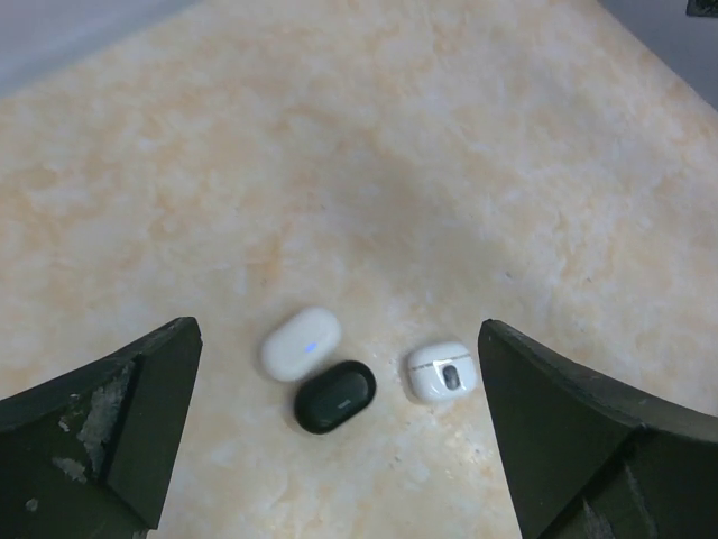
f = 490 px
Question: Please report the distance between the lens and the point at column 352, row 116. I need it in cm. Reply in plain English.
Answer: Maybe 46.9 cm.

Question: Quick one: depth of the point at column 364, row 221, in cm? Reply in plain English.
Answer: It's roughly 43.5 cm from the lens.

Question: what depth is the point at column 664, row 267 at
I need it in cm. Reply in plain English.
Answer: I'd estimate 49.8 cm.

